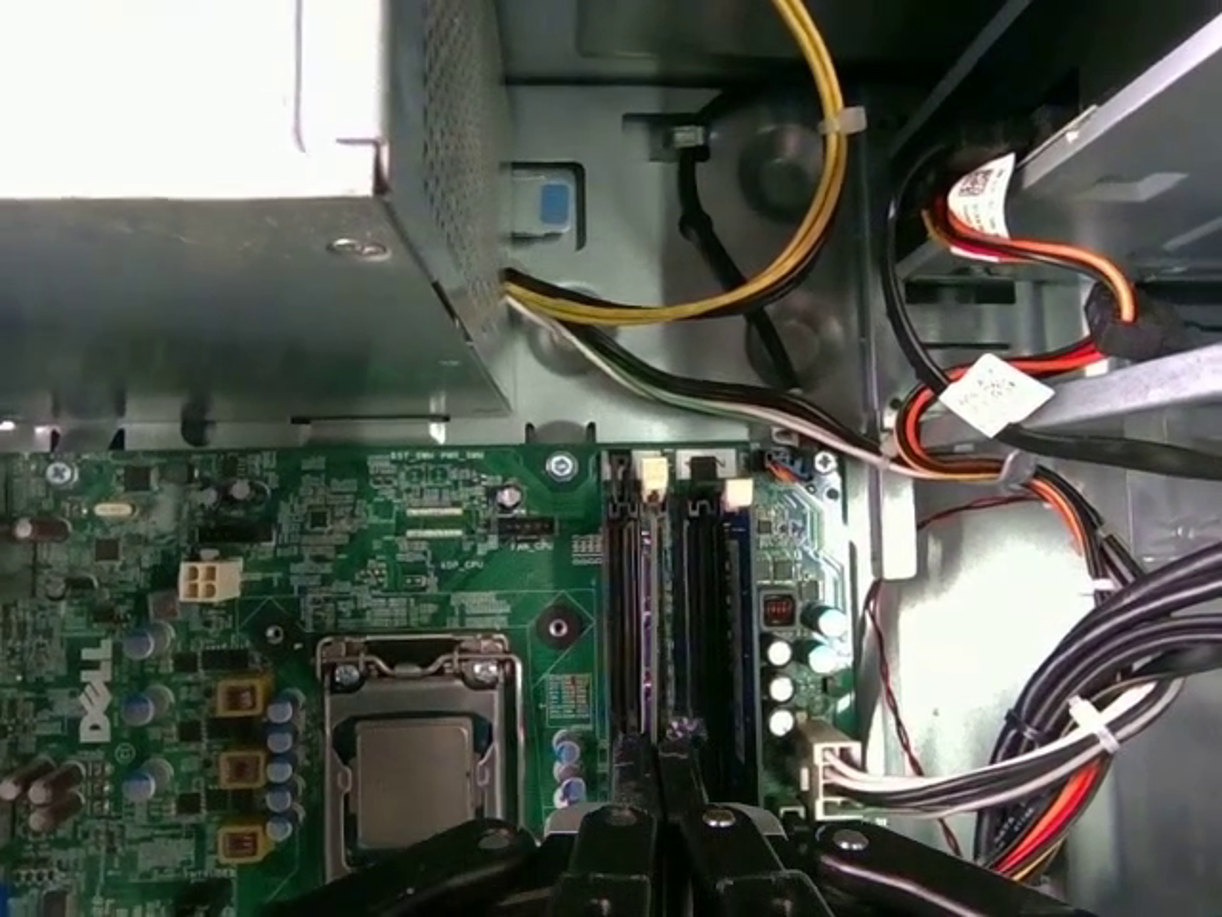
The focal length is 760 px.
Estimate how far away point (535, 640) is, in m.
0.203
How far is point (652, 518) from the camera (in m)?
0.202
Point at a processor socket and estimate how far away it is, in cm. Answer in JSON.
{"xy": [411, 784], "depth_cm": 19.4}
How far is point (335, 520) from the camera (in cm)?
20.3
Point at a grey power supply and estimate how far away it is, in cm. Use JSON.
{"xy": [191, 249], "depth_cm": 7.6}
